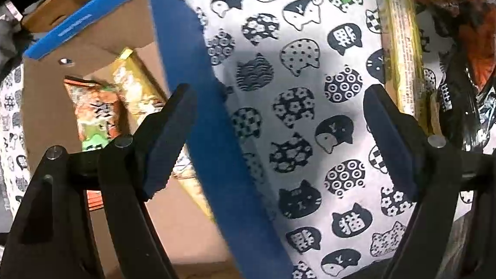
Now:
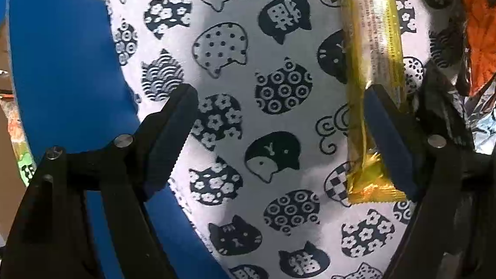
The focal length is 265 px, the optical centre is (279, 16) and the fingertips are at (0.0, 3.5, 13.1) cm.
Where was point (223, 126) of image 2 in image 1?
[301, 110]
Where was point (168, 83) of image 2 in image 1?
[261, 77]
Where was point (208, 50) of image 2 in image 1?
[291, 56]
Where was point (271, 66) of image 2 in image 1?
[335, 70]
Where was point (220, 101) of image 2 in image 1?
[299, 92]
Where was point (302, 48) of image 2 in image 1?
[356, 59]
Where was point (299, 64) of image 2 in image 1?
[354, 69]
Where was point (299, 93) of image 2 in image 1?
[354, 89]
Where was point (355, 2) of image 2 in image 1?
[394, 31]
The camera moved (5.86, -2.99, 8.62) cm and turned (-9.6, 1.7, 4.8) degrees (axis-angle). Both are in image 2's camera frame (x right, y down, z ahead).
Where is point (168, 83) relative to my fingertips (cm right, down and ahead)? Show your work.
In image 1: (261, 77)
Lens distortion: too large to triangulate
Depth by eye ≈ 18.0 cm
Right of the camera ≈ -8.2 cm
Down from the camera ≈ 5.0 cm
Offset = (right, down, depth) − fingertips = (-8.2, 5.0, 18.0) − (0.0, 3.5, 13.1) = (-8.2, 1.5, 4.9) cm
Between the fingers? no
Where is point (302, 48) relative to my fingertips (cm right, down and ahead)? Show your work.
In image 1: (356, 59)
Lens distortion: too large to triangulate
Depth by eye ≈ 18.9 cm
Right of the camera = (x − centre x) × depth / focal length = (302 − 279) × 18.9 / 265 = 1.6 cm
Down from the camera = (y − centre y) × depth / focal length = (48 − 16) × 18.9 / 265 = 2.3 cm
Offset = (right, down, depth) − fingertips = (1.6, 2.3, 18.9) − (0.0, 3.5, 13.1) = (1.6, -1.2, 5.8) cm
Between the fingers? no
